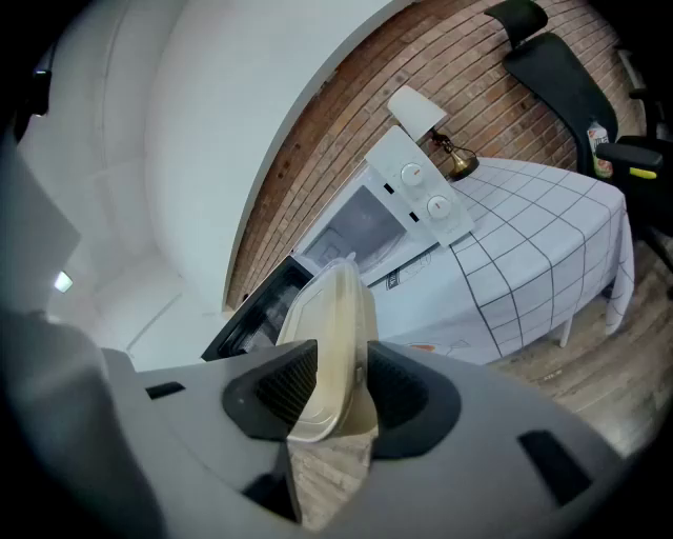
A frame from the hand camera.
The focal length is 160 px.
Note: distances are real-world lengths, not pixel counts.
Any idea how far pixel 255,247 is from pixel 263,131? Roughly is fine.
around 88 centimetres
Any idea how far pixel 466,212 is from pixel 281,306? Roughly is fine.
around 48 centimetres
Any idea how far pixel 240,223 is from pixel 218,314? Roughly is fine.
around 218 centimetres
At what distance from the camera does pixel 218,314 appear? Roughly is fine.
around 223 centimetres
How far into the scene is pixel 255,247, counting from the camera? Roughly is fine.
around 121 centimetres
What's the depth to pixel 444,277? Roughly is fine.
around 27 centimetres
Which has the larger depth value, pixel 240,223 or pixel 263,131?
pixel 240,223
